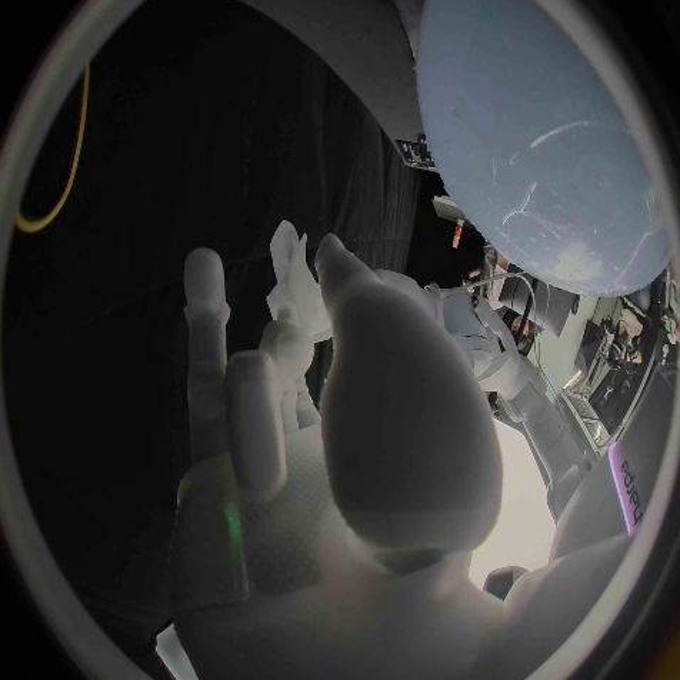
What distance separates the spot at column 435, row 227 from the spot at column 206, row 187 in centimeters? Answer: 257.3 cm
If you stretched a string from the spot at column 297, row 213 straight to the spot at column 180, row 279, how long would it be in centimeters? Answer: 43.1 cm
What is the distance between the camera and the spot at column 260, row 242 in centimeters? Answer: 53.6 cm
